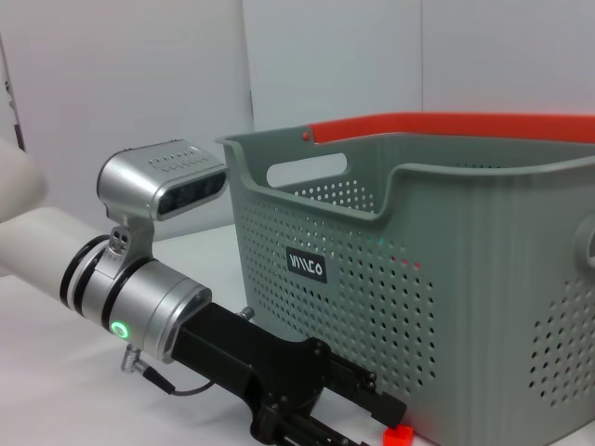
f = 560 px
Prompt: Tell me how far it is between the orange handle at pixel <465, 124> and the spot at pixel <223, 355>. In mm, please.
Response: ~387 mm

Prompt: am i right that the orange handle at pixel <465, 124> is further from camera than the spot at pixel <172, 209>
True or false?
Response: True.

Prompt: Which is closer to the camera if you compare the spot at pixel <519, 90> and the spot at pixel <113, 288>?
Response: I'd say the spot at pixel <113, 288>.

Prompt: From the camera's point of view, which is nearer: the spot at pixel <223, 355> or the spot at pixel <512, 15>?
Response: Going with the spot at pixel <223, 355>.

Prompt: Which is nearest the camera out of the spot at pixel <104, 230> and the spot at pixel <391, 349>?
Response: I'd say the spot at pixel <391, 349>.

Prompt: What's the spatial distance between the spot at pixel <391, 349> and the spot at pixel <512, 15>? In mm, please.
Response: I get 366 mm.

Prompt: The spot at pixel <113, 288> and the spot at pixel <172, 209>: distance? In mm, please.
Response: 67 mm

